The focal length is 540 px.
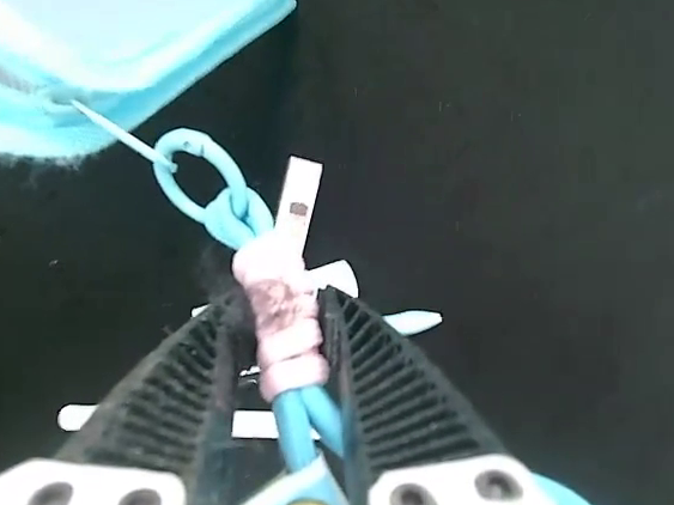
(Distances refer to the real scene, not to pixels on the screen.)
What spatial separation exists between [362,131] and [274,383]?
208 millimetres

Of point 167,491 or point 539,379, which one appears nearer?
point 167,491

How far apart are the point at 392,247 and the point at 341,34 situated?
12.2 cm

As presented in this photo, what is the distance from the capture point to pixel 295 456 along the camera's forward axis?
121mm

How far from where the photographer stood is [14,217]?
0.255 meters

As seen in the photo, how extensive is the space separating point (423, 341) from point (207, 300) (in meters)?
0.121

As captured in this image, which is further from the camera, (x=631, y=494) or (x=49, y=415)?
(x=631, y=494)

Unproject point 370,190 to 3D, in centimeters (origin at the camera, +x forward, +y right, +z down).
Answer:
(30.3, 1.9, -3.5)

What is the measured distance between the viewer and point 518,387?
1.061ft

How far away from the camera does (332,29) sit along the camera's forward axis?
0.299 meters

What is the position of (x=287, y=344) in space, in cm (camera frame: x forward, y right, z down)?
(12.2, -1.1, 2.0)

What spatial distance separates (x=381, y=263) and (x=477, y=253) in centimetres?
5.9

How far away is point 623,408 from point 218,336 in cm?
31.4

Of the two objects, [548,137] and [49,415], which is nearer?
[49,415]

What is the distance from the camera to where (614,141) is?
0.344m

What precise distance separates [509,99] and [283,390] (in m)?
0.265

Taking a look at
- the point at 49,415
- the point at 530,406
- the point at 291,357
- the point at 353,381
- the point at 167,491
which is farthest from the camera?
the point at 530,406

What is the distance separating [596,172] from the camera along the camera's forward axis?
13.38 inches

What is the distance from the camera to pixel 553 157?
0.333m

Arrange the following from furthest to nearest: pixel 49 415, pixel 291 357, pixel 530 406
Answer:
pixel 530 406 → pixel 49 415 → pixel 291 357

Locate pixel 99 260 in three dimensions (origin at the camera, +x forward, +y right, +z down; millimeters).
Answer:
(265, -116, 4)

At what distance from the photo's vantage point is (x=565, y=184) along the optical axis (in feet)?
1.096

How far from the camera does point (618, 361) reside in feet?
1.116
